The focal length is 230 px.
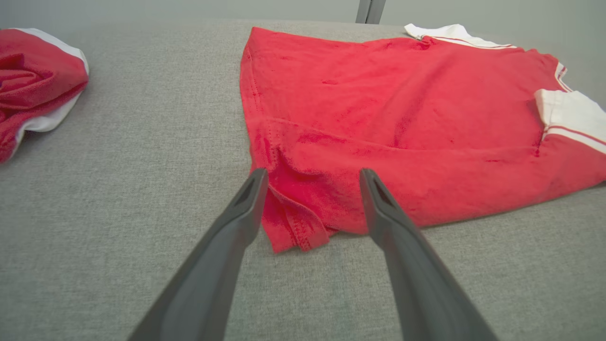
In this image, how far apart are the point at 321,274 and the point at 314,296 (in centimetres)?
1.3

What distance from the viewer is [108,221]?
0.148 meters

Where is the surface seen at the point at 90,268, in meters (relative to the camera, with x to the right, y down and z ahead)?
(-0.128, 0.063, 0.133)

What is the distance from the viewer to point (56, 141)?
7.12 inches

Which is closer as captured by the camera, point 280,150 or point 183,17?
point 280,150

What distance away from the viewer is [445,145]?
19.9cm

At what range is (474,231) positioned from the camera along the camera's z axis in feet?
0.537

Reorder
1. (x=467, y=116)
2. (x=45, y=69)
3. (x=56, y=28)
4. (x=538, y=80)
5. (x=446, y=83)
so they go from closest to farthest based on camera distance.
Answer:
(x=45, y=69) → (x=467, y=116) → (x=446, y=83) → (x=538, y=80) → (x=56, y=28)

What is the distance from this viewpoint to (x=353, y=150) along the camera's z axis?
16.1cm

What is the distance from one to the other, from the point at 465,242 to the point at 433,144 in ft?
0.267

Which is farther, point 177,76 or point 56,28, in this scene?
point 56,28

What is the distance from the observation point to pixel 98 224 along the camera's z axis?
0.480 ft

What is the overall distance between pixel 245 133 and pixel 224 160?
0.031 m

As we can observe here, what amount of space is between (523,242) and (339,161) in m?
0.152

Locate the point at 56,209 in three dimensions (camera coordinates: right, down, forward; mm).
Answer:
(-168, 32, 149)

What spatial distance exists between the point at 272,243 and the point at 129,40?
33.2 centimetres

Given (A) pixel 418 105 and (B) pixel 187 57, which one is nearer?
(A) pixel 418 105

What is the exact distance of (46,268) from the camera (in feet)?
0.427

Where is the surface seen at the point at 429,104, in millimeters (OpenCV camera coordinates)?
(127, -59, 230)

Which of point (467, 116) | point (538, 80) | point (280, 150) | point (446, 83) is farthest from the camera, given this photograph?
point (538, 80)

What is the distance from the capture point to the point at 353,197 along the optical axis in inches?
5.76

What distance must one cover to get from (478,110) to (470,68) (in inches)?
3.50

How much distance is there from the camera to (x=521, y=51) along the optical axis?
1.096ft
